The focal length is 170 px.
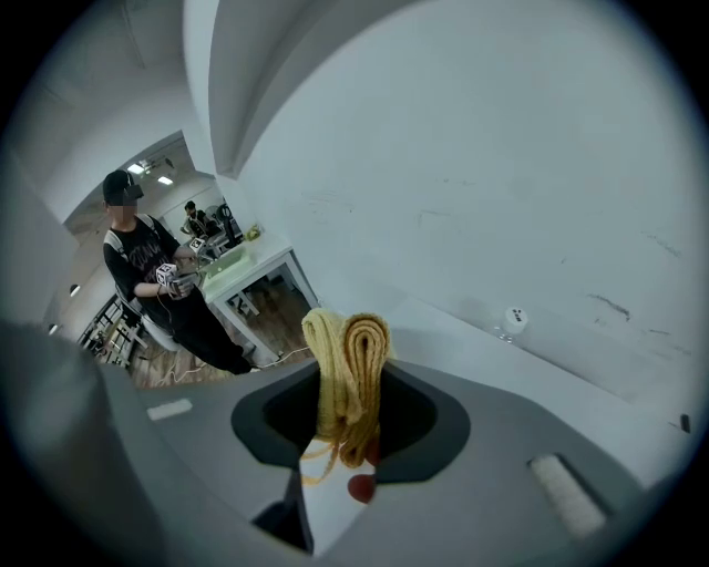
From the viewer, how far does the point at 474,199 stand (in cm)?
17.6

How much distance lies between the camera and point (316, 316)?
0.316 feet

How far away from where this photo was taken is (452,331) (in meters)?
0.132

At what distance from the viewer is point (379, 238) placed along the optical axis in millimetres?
362

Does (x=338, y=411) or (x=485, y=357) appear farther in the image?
(x=485, y=357)

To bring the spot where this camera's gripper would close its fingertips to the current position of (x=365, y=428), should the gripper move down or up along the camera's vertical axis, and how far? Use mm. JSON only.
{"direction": "down", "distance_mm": 37}

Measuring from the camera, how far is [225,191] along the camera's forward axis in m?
1.403

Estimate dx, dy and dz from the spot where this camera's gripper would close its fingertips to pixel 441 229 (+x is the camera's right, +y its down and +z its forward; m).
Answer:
(0.142, -0.130, 0.132)

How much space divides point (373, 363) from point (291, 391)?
4.5 cm

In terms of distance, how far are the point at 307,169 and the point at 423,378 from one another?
52.2cm

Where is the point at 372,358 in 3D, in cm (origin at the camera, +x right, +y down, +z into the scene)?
(1.0, 4.4, 8.7)

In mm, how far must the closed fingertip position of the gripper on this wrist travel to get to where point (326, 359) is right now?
25

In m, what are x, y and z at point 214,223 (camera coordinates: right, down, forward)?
(-3.318, -1.322, 3.153)

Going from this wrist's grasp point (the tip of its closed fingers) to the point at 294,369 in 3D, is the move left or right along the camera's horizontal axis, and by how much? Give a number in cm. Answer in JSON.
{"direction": "left", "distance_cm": 2.6}

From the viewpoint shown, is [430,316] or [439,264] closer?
[430,316]

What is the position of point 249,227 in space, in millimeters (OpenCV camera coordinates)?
(-1188, -583, 1665)

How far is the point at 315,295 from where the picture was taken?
4.188 feet

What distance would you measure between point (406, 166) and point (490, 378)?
0.908ft

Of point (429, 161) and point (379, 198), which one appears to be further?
point (379, 198)

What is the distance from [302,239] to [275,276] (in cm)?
161.1

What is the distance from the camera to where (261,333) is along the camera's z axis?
154.1cm

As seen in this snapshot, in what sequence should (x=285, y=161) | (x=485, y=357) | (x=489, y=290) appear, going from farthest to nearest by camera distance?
(x=285, y=161) → (x=489, y=290) → (x=485, y=357)

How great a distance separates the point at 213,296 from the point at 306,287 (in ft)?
2.024

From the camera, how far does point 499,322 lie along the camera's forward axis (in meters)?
0.232

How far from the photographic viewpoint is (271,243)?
1154 mm

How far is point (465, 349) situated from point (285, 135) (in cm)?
63.3

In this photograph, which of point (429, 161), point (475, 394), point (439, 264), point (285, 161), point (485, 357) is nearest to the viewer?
point (475, 394)
